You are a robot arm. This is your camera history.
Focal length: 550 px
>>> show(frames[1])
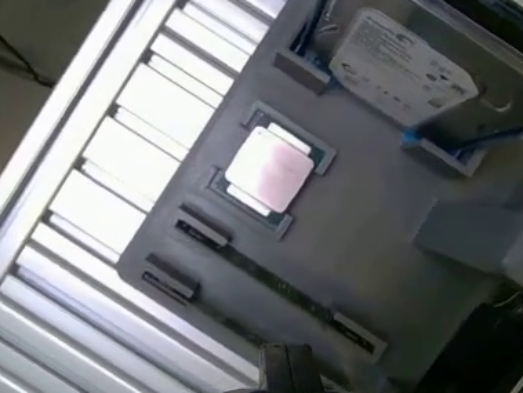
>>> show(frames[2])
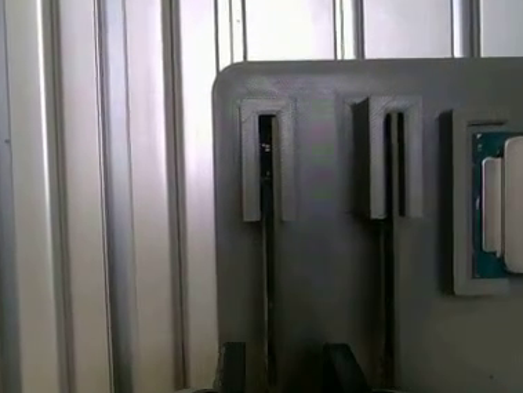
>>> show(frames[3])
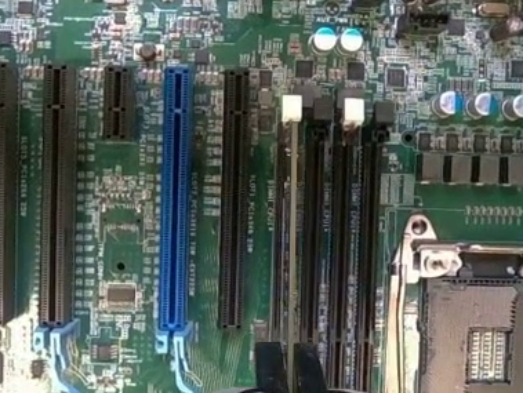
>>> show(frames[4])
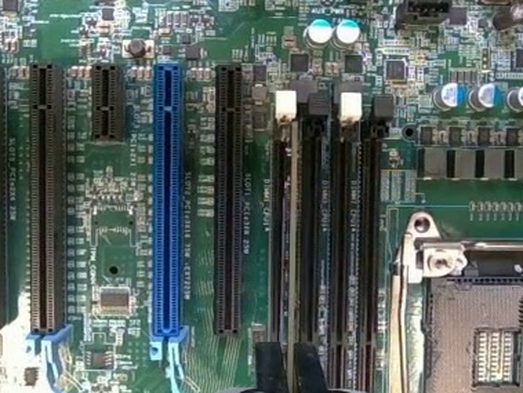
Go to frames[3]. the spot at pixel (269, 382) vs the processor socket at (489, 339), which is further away The processor socket at (489, 339)
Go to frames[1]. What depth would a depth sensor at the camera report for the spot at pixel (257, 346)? Around 13.2 inches
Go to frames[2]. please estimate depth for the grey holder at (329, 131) Around 6.9 inches
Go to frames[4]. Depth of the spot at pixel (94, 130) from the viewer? Around 6.9 inches
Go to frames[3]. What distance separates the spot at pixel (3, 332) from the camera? Around 7.5 inches
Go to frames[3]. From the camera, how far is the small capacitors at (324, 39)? Around 7.4 inches
